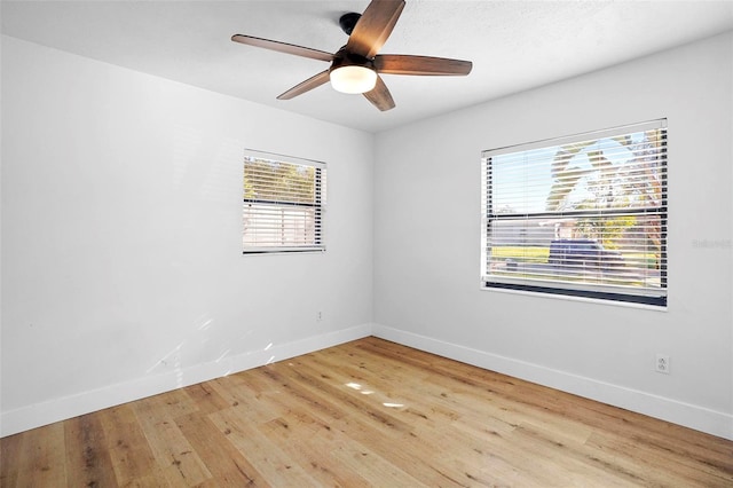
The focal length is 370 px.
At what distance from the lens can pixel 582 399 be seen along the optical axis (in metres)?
2.91

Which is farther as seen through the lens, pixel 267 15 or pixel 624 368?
pixel 624 368

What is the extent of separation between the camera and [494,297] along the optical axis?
11.6 feet

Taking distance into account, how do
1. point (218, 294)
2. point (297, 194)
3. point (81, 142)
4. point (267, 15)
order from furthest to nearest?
point (297, 194)
point (218, 294)
point (81, 142)
point (267, 15)

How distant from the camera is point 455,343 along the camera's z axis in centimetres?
385

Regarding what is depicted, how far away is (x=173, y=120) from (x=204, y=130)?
0.84 ft

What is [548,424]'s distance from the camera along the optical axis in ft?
8.29

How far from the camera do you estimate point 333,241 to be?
14.1 ft

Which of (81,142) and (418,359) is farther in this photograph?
(418,359)

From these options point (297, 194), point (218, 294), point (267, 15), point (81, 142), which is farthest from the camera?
point (297, 194)

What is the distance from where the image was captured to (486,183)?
12.0 feet

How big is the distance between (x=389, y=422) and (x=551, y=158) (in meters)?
2.51

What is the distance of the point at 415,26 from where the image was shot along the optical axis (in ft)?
7.44

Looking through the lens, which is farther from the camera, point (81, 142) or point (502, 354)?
point (502, 354)

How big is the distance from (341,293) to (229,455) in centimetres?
239

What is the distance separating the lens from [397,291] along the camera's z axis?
14.6 ft

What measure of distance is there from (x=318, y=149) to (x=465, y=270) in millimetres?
2052

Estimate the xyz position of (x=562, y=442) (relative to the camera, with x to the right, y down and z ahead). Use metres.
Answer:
(1.22, 1.23, 2.31)

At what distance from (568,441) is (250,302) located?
279cm

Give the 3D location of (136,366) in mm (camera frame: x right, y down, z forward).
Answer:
(-1805, 959, 2930)

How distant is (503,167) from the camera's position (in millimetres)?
3545

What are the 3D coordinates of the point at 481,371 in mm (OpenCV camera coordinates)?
(1081, 1199, 3500)

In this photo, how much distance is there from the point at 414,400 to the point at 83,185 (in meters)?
2.92
